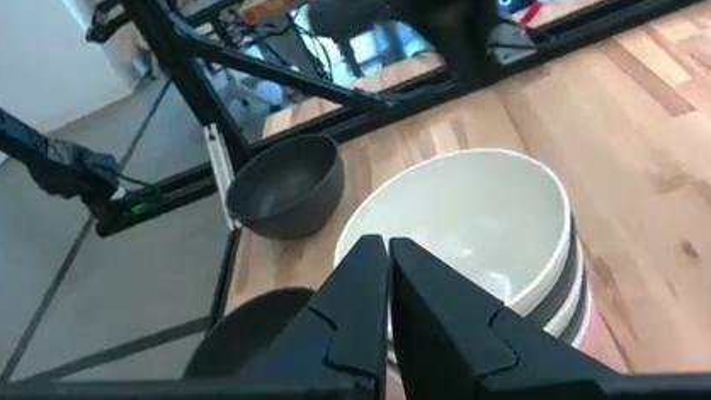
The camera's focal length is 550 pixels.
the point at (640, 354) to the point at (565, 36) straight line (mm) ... 482
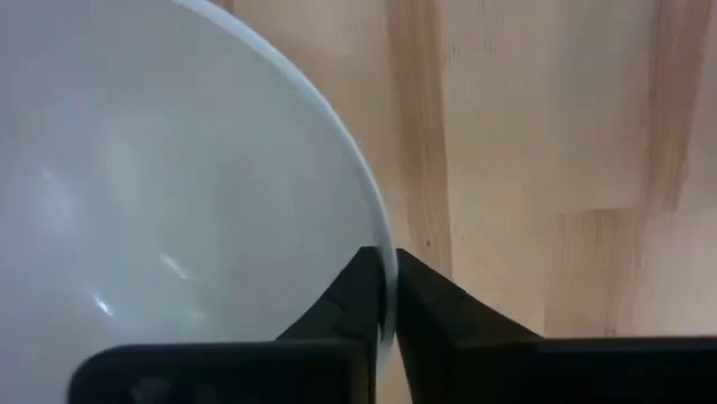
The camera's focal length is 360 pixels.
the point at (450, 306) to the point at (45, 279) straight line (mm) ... 144
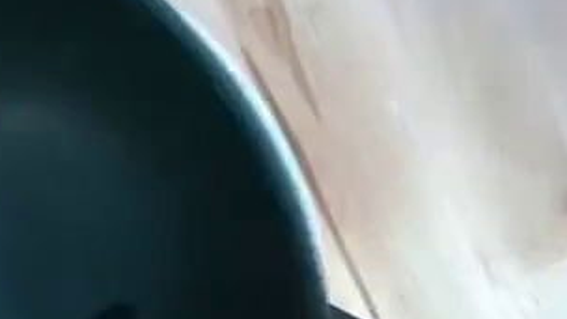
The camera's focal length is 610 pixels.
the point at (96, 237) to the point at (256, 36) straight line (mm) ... 126
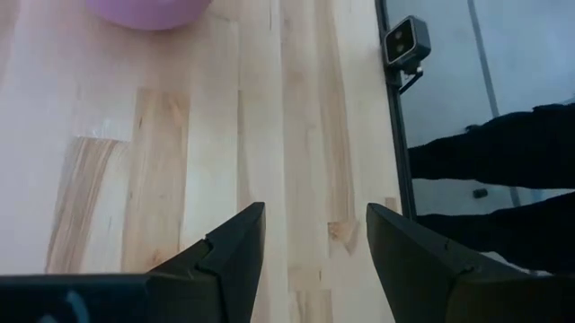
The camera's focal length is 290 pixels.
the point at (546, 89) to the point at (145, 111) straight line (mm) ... 2718
